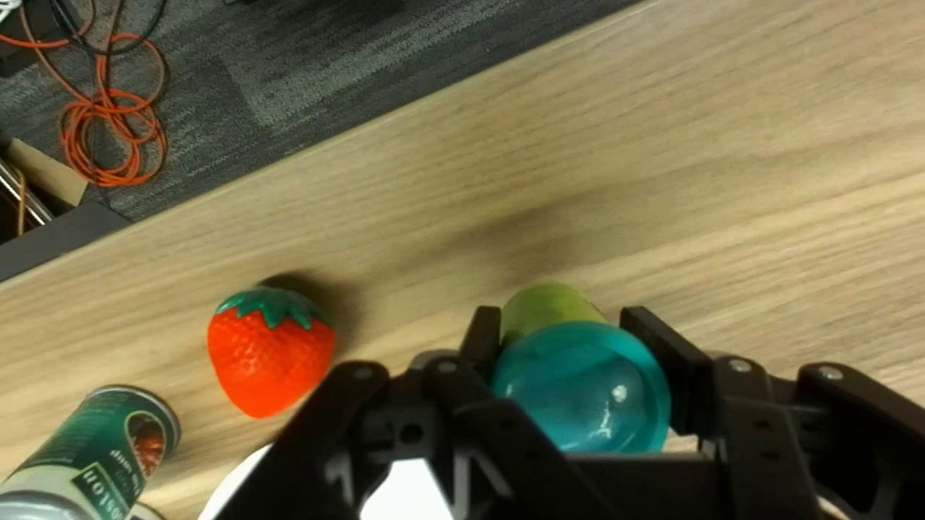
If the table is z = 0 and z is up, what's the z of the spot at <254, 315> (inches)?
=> It's 1.3 inches up.
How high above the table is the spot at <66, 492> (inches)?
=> Its height is 2.2 inches.
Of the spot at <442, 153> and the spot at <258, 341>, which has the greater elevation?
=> It's the spot at <258, 341>.
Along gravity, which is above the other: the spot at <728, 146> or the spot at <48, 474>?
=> The spot at <48, 474> is higher.
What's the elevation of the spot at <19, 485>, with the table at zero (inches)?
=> Its height is 2.2 inches.
